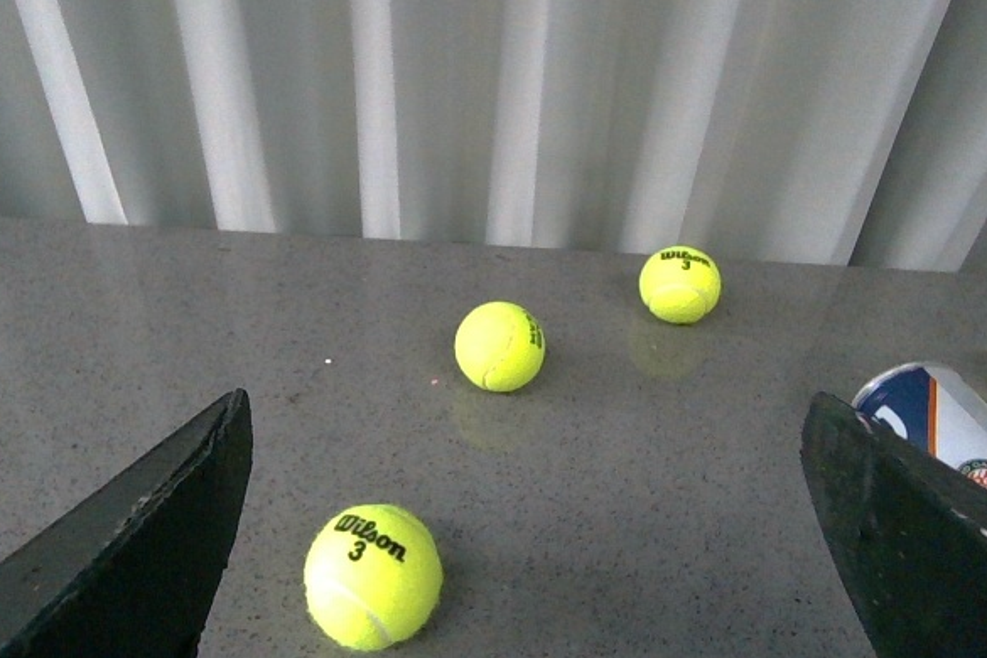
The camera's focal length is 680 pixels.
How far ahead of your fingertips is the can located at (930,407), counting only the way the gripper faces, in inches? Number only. 7.5
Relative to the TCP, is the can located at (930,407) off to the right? Yes.
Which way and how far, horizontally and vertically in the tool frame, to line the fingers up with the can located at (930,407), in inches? right by 9.3, down by 6.4
